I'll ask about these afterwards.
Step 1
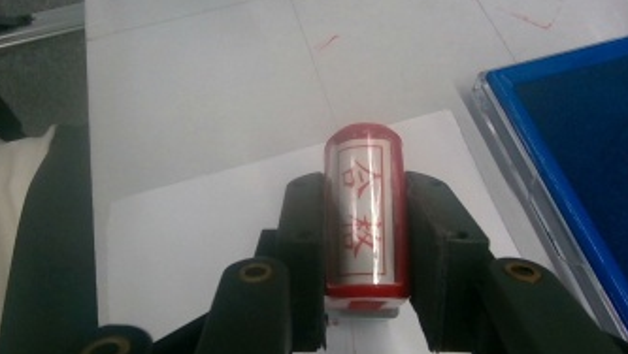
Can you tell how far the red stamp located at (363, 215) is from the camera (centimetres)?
About 9.3cm from the camera.
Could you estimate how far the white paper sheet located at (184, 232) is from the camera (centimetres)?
16.0cm or so.
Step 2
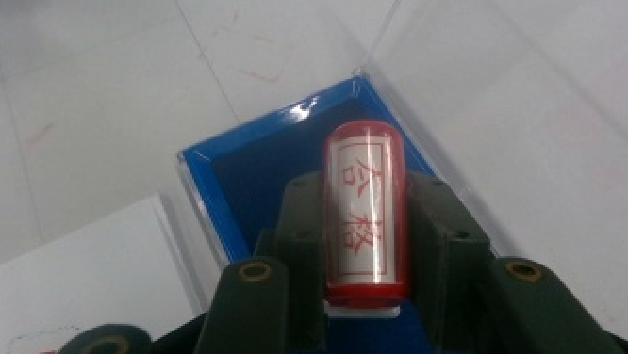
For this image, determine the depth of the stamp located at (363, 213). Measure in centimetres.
Looks like 9.3cm.
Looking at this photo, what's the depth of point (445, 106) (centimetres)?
I'd say 18.7cm.
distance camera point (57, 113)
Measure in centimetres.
Close to 19.3cm.
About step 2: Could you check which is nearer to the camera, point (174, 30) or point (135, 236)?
Should be point (135, 236).
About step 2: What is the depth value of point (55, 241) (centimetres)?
It's roughly 15.9cm from the lens.
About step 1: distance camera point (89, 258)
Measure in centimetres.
Looks like 20.1cm.
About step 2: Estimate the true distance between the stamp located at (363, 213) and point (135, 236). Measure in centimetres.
Close to 10.5cm.
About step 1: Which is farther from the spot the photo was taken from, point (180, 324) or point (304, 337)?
Point (180, 324), it's more distant.
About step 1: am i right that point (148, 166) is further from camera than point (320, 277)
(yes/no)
Yes.
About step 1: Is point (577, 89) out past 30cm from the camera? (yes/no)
No.
